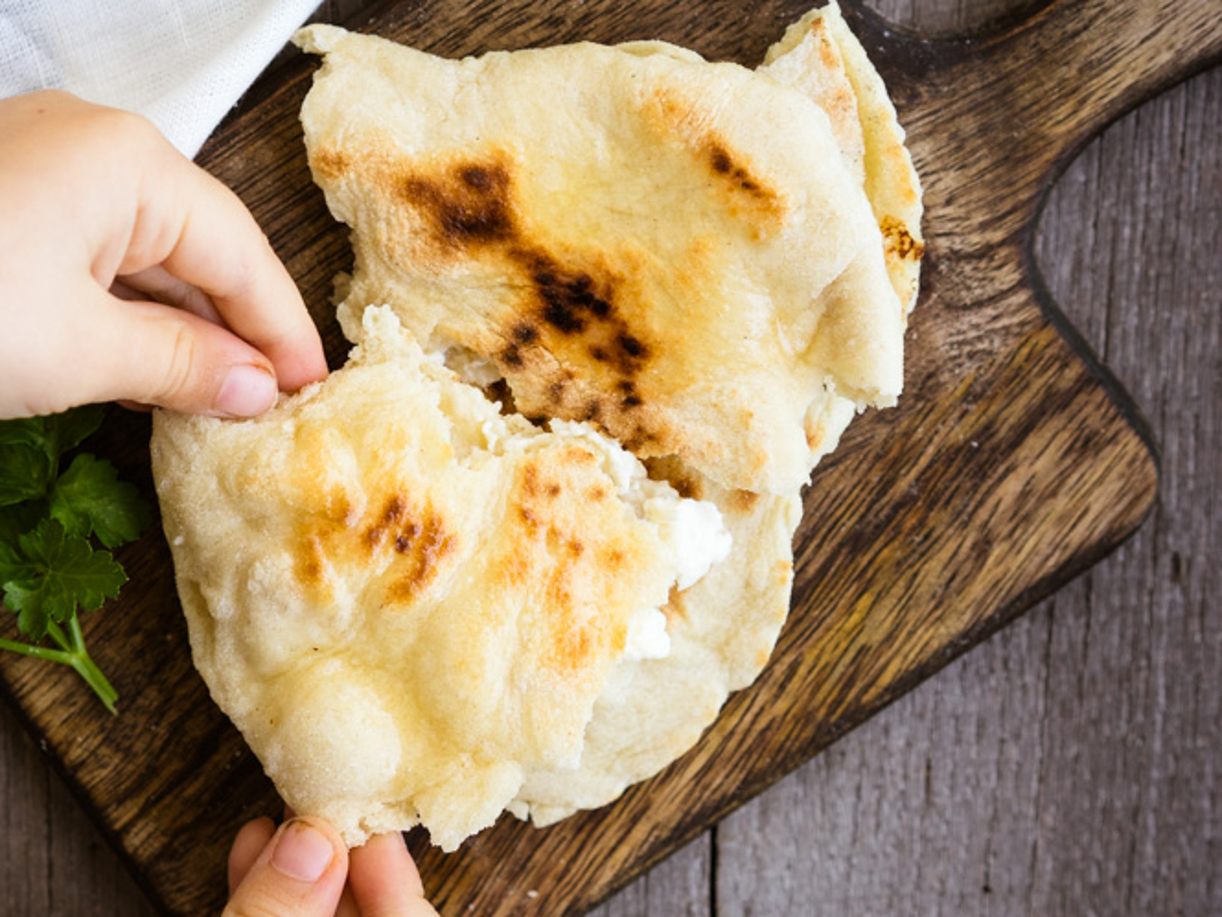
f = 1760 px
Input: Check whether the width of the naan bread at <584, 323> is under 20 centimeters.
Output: Yes.
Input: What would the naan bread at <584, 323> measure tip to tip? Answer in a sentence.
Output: I'd put the naan bread at <584, 323> at 17.5 centimeters.
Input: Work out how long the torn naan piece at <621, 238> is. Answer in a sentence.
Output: That's around 11.8 centimeters.
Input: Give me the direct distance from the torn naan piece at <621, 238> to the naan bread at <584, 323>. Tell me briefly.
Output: 1.7 centimeters or so.
